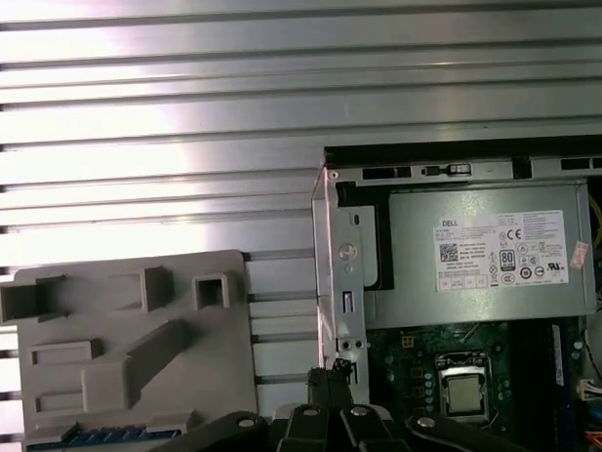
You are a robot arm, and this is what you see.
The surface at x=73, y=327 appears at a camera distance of 36.0 cm.
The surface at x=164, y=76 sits 38.2 cm from the camera.
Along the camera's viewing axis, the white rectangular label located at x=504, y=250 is 22.0 cm out.
